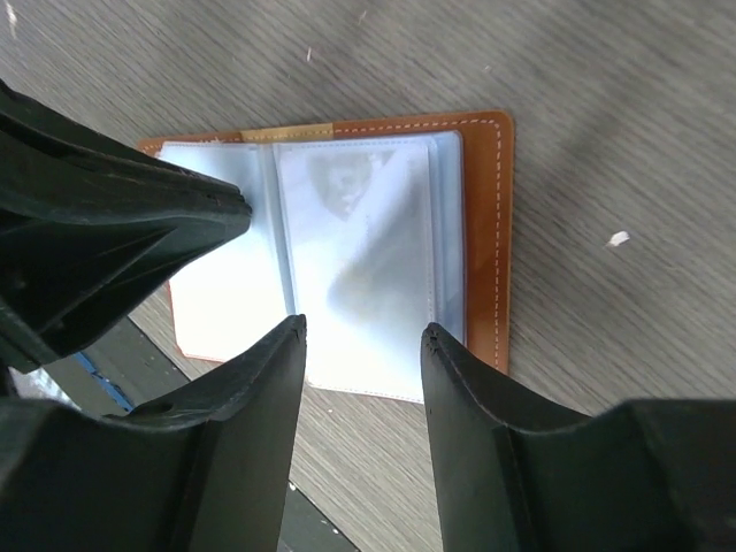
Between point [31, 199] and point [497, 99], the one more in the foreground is point [31, 199].
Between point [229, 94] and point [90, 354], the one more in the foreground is point [229, 94].
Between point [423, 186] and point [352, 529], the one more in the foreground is point [423, 186].
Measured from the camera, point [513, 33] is 12.2 centimeters away.
